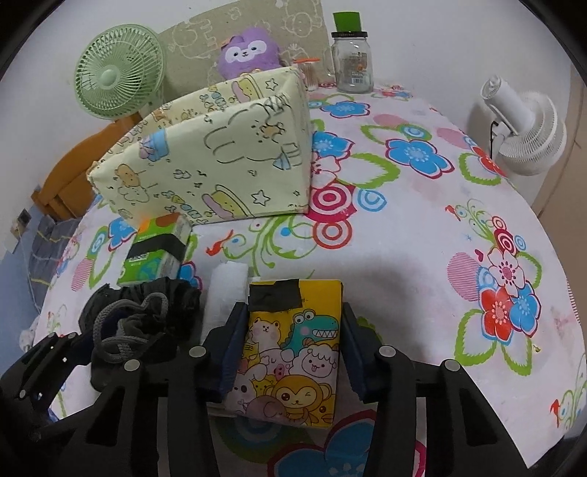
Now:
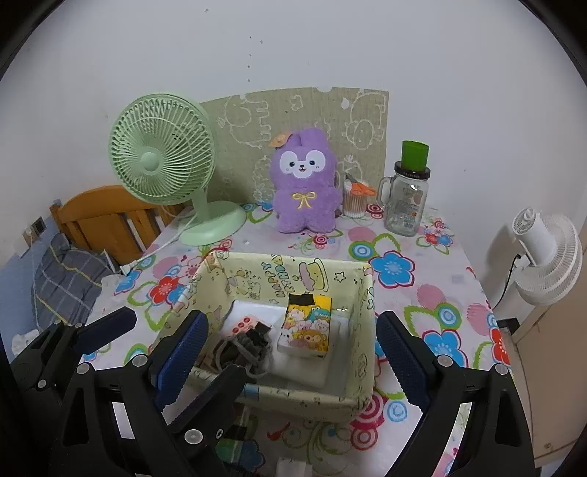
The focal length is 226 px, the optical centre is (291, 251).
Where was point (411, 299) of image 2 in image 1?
[368, 121]
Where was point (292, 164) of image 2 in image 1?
[236, 54]
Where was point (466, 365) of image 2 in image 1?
[450, 166]
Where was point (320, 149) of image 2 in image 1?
[261, 39]
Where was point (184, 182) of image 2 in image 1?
[138, 88]
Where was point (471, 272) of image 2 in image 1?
[436, 111]
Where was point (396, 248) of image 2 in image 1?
[349, 99]
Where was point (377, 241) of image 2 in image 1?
[329, 98]
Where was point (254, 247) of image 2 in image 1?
hidden
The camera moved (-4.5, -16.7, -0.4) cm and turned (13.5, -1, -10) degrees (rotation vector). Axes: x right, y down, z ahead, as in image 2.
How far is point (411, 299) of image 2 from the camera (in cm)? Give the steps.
Same point in image 1: (368, 121)
Lens distortion: too large to triangulate
Depth ≈ 30.3 cm
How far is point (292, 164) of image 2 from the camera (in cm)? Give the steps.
Same point in image 1: (236, 54)
Lens distortion: too large to triangulate
Depth ≈ 41.9 cm
